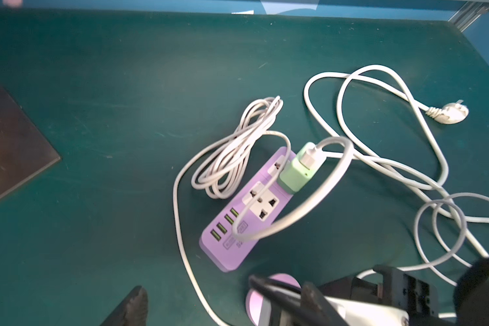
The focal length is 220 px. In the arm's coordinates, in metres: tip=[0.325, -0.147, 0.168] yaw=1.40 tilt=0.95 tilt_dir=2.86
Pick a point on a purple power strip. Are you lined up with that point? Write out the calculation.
Purple power strip: pixel (226, 250)
Where the gripper would land if lowered vertically: (200, 285)
Error right in the image ≈ 0.022 m
Error up in the image ≈ 0.029 m
Image right, in the arm's axes = (cos(yaw), sin(yaw)) = (cos(1.40), sin(1.40)) = (0.170, 0.985)
Image up, in the arm's axes = (-sin(yaw), cos(yaw)) = (-0.985, 0.170)
Move = error right * image right + error up * image up = 0.022 * (0.170, 0.985) + 0.029 * (-0.985, 0.170) = (-0.025, 0.027) m
Target = tip + move = (0.325, -0.147) + (-0.025, 0.027) = (0.300, -0.120) m
Distance to move = sqrt((-0.025)^2 + 0.027^2) = 0.037 m
Lined up (within 0.02 m)? 0.037 >= 0.02, so no
